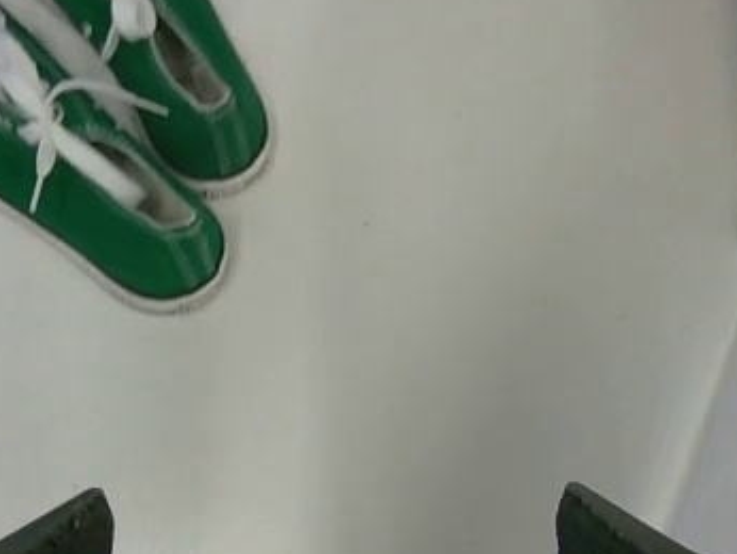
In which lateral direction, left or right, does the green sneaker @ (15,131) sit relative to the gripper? left
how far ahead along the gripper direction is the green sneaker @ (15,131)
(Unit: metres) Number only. 0.279
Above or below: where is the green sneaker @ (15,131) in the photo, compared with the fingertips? above
